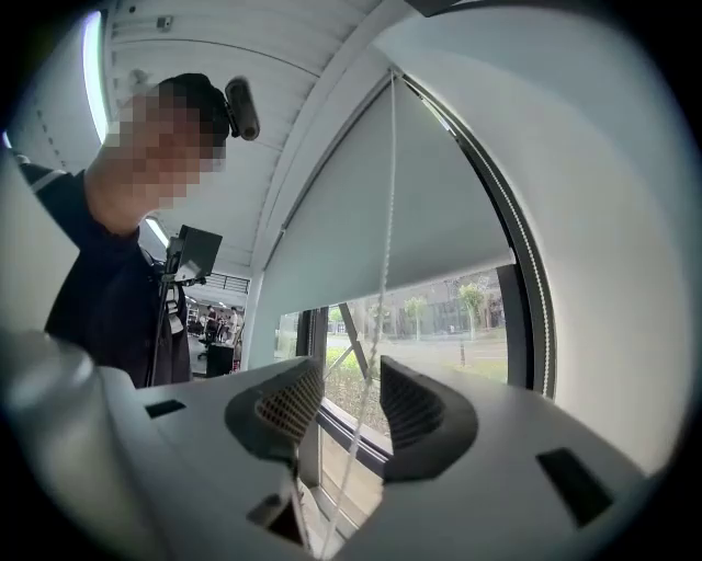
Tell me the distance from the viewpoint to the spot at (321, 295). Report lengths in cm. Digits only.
71
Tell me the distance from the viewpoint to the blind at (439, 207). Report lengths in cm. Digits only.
32
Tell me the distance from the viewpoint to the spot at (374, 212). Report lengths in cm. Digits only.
51
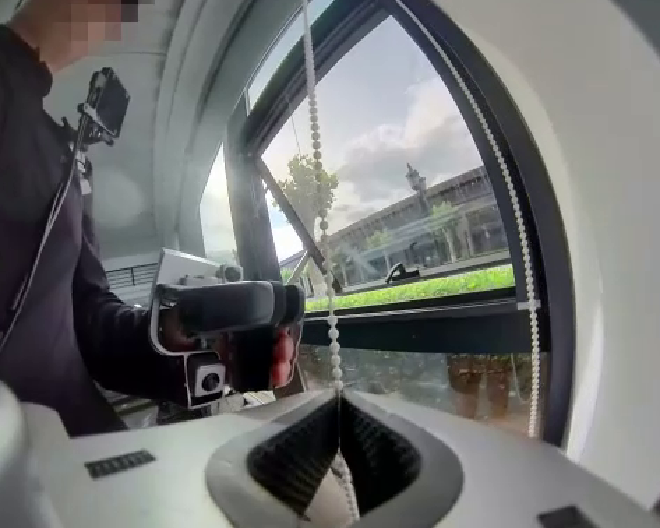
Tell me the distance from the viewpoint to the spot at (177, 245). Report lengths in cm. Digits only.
286
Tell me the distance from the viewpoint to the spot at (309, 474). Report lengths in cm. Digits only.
7
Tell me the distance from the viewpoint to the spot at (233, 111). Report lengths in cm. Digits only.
83
